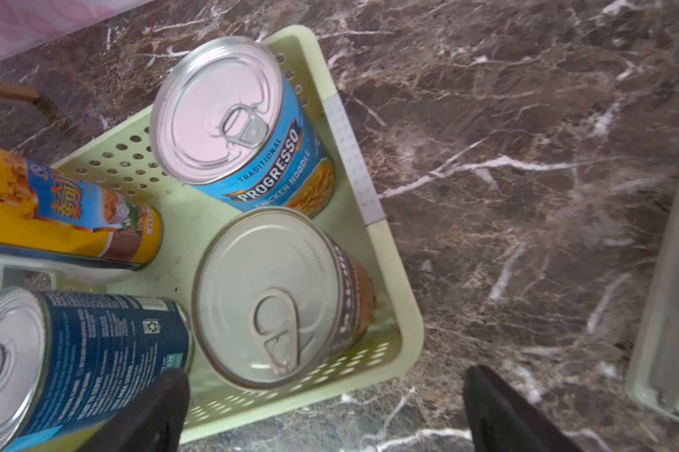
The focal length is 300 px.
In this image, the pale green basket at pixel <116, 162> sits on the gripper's left.
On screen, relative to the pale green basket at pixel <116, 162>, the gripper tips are lower.
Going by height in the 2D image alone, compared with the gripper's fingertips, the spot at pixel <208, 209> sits higher.
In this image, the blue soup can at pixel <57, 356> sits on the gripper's left.
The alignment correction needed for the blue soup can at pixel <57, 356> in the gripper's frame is 5.8 inches to the left and 2.0 inches down.
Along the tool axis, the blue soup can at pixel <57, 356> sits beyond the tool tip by 2.0 inches.
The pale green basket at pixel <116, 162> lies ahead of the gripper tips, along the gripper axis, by 7.4 inches.
